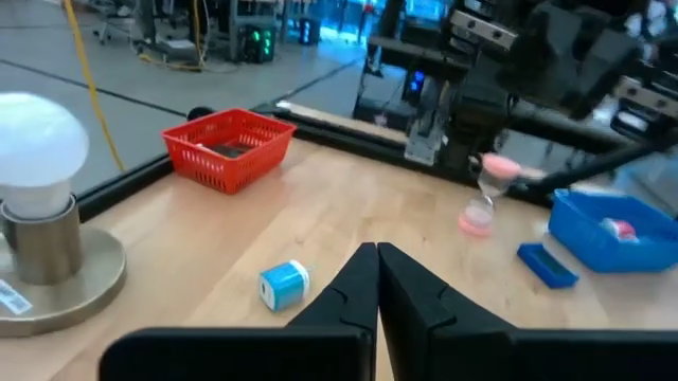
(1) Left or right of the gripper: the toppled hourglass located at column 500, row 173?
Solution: right
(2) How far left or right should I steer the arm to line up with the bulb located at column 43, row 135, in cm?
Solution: left: 18.2 cm
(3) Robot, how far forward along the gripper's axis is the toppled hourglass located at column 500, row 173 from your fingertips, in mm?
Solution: about 291 mm
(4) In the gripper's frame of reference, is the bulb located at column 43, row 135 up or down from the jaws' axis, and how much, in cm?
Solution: up: 2.0 cm
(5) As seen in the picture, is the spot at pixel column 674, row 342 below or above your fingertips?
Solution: below
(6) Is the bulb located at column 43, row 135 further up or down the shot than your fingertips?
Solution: up
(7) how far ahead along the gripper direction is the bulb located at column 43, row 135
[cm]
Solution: about 9.8 cm
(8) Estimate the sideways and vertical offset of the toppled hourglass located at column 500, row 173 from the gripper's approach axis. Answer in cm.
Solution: right: 17.6 cm; down: 5.9 cm
